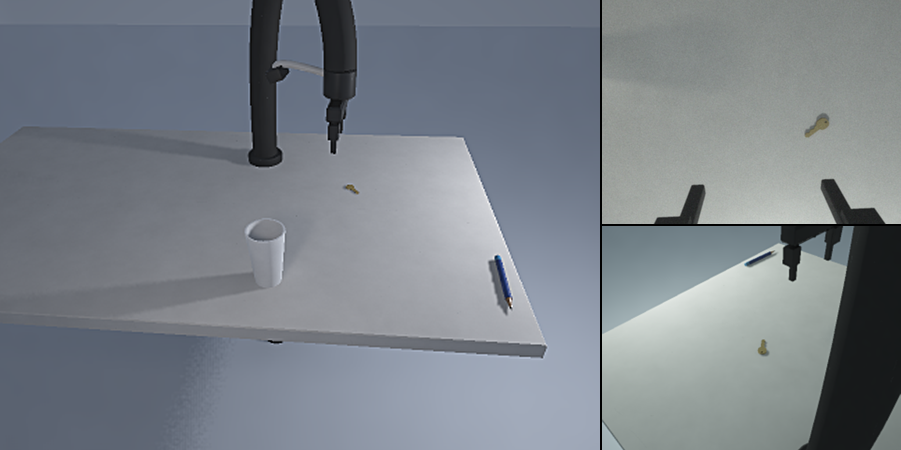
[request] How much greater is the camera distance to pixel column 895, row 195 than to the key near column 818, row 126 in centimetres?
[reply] 5
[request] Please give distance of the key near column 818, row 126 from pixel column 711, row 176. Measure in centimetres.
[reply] 20
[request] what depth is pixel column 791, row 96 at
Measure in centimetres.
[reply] 30
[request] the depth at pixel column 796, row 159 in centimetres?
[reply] 34
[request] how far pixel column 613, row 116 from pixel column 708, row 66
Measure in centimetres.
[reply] 18
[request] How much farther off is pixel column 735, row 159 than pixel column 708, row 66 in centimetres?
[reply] 6
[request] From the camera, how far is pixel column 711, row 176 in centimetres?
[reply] 35
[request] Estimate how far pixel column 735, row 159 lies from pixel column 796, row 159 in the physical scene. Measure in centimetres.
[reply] 10
